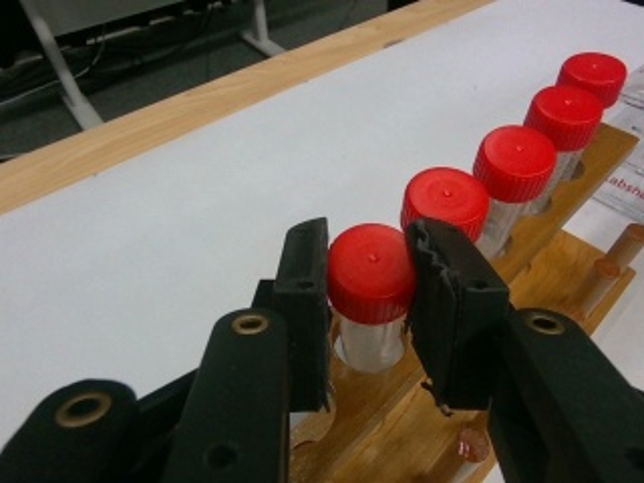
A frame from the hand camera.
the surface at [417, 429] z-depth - 0.18 metres.
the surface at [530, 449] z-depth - 0.07 metres.
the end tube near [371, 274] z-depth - 0.09 metres.
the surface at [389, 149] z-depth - 0.34 metres.
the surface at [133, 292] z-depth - 0.25 metres.
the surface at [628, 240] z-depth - 0.18 metres.
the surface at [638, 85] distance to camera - 0.25 metres.
